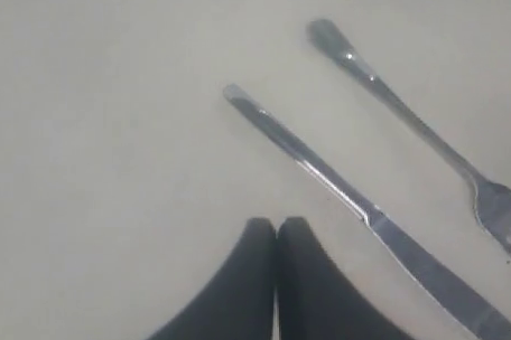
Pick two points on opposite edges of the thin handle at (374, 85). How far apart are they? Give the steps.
Real size: about 13.2 cm
Endpoints: (311, 22), (466, 177)
Apparent size = sqrt((466 - 311)^2 + (177 - 22)^2) = 219 px
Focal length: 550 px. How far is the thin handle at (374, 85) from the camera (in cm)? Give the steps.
Depth = focal length * real size / apparent size = 550 * 13.2 / 219 = 33.2 cm
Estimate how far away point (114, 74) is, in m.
0.331
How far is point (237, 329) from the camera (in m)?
0.070
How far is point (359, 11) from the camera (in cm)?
34.9
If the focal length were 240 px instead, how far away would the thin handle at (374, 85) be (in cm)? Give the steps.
Depth = focal length * real size / apparent size = 240 * 13.2 / 219 = 14.5 cm
